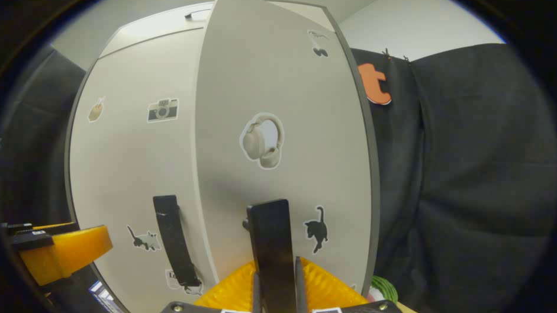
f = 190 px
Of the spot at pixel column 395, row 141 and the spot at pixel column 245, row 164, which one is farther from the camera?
The spot at pixel column 395, row 141
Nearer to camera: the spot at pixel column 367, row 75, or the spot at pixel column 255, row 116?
The spot at pixel column 255, row 116
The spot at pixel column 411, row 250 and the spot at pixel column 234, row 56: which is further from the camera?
The spot at pixel column 411, row 250
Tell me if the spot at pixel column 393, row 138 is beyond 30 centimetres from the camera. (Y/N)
Y
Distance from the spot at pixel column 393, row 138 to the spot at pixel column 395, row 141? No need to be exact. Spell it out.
Two centimetres
